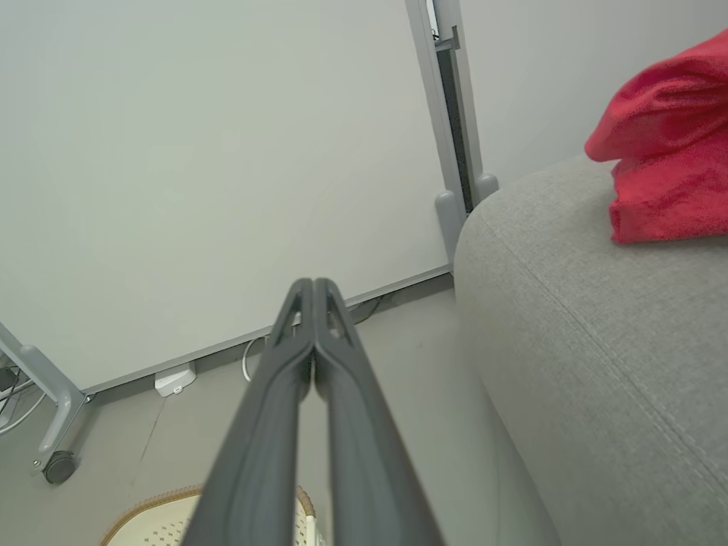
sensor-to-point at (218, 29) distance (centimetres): 52
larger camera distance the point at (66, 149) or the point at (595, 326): point at (66, 149)
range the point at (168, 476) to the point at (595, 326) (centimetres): 74
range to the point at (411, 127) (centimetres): 65
